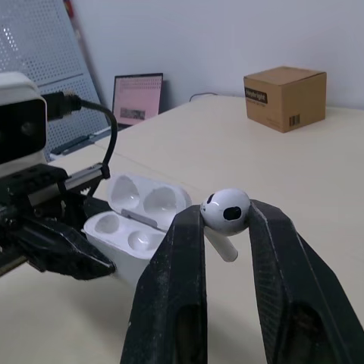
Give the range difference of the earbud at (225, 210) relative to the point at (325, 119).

-491mm

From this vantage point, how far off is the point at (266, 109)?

577mm

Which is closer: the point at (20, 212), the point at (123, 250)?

The point at (123, 250)

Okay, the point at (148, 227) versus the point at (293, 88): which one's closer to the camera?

The point at (148, 227)

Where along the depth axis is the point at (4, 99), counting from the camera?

163mm

